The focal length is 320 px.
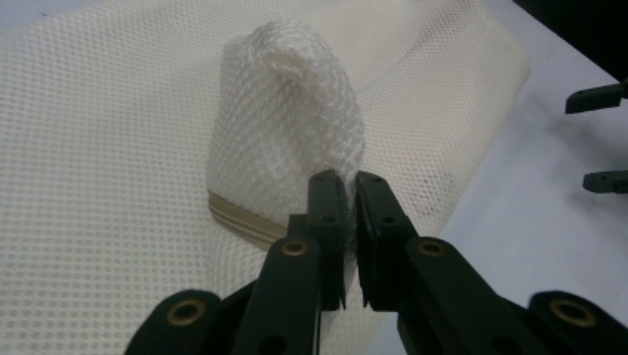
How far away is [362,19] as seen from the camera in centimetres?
29.9

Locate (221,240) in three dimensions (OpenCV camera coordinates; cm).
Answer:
(-4.8, 3.2, 16.5)

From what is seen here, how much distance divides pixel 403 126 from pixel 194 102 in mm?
151

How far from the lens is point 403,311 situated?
75mm

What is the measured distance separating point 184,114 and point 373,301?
175mm

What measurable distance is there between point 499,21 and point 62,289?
49.8 centimetres

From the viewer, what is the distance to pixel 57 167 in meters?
0.170

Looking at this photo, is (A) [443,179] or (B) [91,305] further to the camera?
(A) [443,179]

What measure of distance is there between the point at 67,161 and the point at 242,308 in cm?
16.3

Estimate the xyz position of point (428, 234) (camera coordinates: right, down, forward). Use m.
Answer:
(0.076, 0.038, 0.212)

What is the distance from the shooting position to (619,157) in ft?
1.082

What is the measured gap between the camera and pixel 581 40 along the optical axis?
0.431 metres

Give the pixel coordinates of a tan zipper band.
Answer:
(237, 222)

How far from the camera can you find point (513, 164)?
0.280m

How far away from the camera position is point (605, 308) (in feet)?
0.769

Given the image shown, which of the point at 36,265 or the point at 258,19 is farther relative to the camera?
the point at 258,19

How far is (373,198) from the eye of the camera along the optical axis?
93 mm

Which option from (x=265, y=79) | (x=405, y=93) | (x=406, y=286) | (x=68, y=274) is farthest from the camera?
(x=405, y=93)
